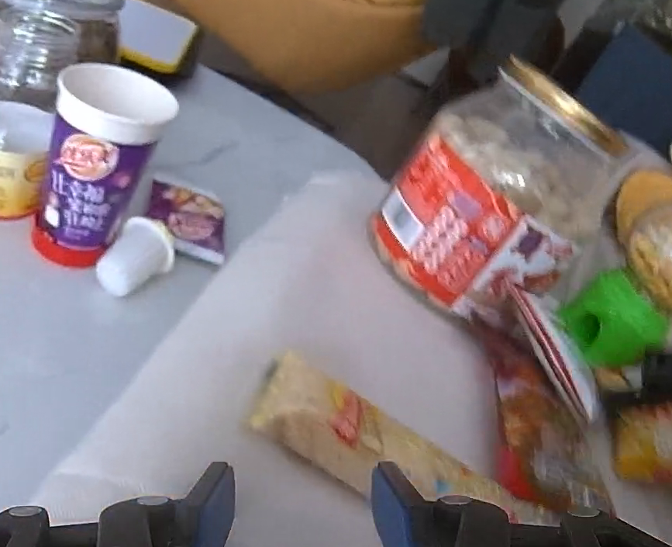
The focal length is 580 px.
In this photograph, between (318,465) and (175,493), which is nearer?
(175,493)

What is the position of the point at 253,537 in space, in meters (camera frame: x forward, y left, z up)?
(0.157, 0.024, -0.077)

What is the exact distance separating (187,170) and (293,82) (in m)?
1.056

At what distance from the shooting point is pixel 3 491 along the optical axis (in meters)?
0.231

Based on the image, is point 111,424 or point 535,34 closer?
point 111,424

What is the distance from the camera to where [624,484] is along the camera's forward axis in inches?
11.36

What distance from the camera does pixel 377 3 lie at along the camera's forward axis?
129.7 centimetres

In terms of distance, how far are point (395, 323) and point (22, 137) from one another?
26.7 cm

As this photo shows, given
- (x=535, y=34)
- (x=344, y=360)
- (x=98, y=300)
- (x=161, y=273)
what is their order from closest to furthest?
1. (x=344, y=360)
2. (x=98, y=300)
3. (x=161, y=273)
4. (x=535, y=34)

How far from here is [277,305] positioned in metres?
0.250

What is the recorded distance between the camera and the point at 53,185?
33.6 cm

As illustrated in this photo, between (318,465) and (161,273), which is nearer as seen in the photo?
(318,465)

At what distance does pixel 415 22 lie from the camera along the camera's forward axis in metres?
1.269

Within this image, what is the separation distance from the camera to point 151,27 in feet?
2.343

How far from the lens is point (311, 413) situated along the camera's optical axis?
0.598 ft

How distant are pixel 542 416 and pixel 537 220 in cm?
10.0

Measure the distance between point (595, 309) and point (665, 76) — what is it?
128.7 centimetres

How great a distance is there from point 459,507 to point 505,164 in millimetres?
223

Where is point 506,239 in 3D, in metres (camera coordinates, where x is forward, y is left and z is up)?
(0.291, -0.088, 0.019)

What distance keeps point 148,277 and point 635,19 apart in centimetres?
154.4

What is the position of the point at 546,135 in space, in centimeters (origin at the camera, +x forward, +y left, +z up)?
(28.5, -11.1, 7.4)

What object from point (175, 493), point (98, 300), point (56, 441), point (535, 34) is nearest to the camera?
point (175, 493)

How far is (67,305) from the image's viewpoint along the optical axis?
1.117 feet
